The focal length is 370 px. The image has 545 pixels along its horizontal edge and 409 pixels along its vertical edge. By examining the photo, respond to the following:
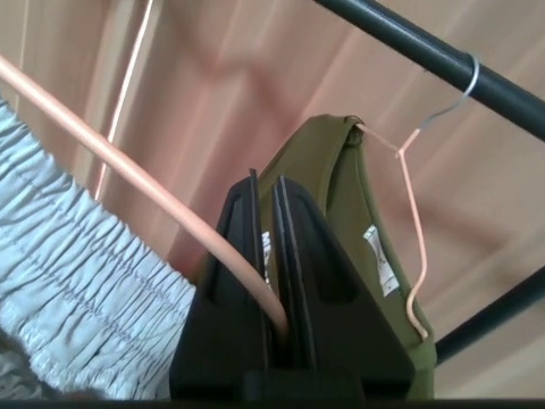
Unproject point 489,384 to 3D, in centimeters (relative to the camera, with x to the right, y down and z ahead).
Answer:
(35.9, 29.9, 64.4)

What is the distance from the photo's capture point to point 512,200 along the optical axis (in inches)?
18.73

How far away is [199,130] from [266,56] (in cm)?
17.2

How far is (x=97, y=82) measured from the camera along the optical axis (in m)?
0.578

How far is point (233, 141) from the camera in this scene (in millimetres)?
607

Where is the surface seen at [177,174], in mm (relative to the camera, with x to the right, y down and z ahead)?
(-171, -54, 655)

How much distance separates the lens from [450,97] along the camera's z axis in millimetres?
443

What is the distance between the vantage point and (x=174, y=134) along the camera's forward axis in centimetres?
59.5

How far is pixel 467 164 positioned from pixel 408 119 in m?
0.088

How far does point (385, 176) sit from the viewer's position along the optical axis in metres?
0.528

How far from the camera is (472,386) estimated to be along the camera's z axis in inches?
25.92

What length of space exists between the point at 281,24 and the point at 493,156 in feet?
0.989

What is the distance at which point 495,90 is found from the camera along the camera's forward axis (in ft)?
0.865

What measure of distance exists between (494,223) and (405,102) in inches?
7.70

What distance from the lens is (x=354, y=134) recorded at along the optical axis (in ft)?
1.215

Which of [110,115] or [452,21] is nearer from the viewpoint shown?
[452,21]

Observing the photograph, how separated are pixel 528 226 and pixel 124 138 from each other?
0.632 metres

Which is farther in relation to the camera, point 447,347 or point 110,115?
point 110,115

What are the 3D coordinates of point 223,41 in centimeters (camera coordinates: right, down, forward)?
(-6.9, -22.7, 51.1)

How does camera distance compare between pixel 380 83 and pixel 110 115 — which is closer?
pixel 380 83

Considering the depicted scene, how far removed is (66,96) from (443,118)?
55.9 cm
